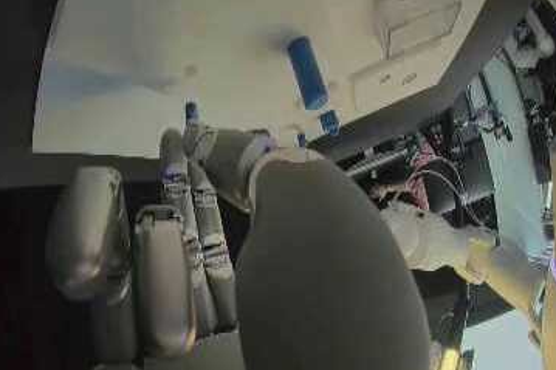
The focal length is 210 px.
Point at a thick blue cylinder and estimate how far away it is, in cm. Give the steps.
Pixel: (313, 92)
Opposite edges: (296, 39), (319, 108)
Apparent span = √((319 - 296)² + (108 - 39)²) = 73 px
True span ≈ 4.2 cm
Depth = focal length × true span / apparent span = 210 × 4.2 / 73 = 12.1 cm
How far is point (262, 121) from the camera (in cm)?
24.1
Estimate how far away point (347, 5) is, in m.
0.10
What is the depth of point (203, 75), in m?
0.14
